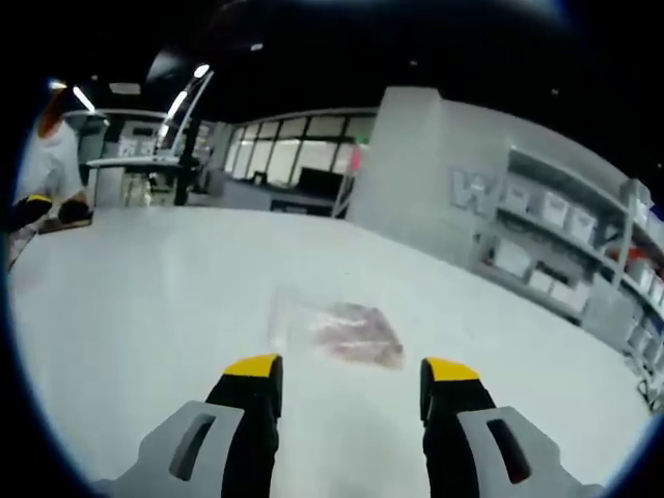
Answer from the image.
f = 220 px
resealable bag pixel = (x=337, y=332)
